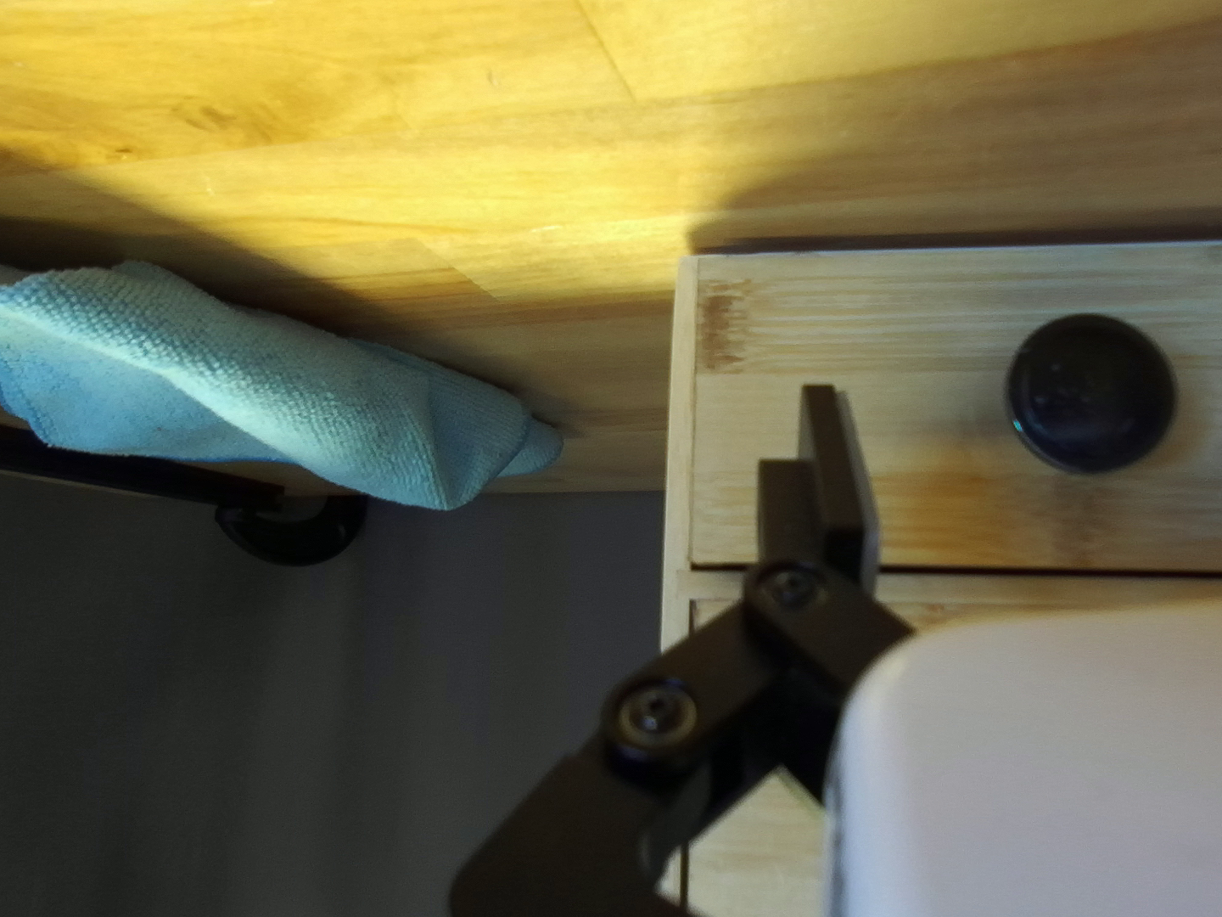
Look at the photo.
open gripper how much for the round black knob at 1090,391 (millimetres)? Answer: The round black knob at 1090,391 has a width of 33 millimetres.
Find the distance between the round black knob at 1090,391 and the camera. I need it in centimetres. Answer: The camera sees the round black knob at 1090,391 at a depth of 17.9 centimetres.
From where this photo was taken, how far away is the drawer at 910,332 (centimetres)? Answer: The estimated depth of the drawer at 910,332 from the camera is 20.1 centimetres.
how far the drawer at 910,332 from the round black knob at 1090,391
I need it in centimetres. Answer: The estimated distance from the round black knob at 1090,391 to the drawer at 910,332 is 4.1 centimetres.
